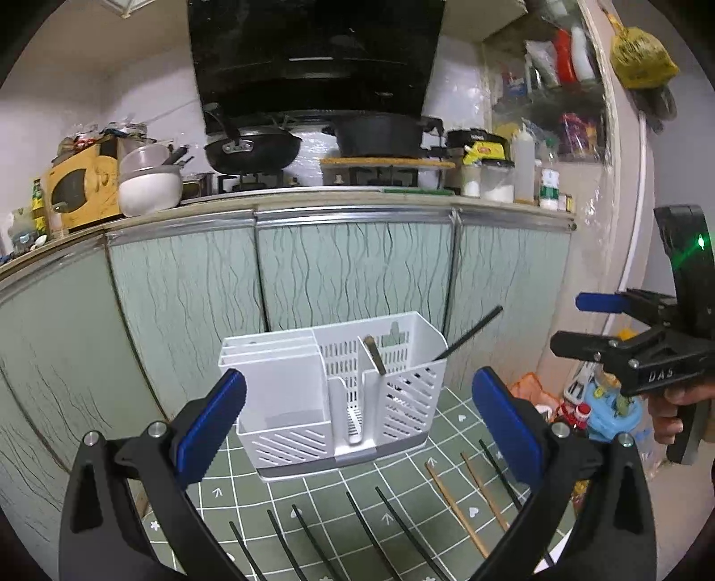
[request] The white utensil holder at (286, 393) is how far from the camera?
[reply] About 10.4 inches
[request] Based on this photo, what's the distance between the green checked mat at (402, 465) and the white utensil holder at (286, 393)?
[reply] About 7.7 inches
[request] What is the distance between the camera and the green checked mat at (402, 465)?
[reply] About 12.6 inches
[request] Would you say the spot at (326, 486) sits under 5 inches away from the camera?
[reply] No
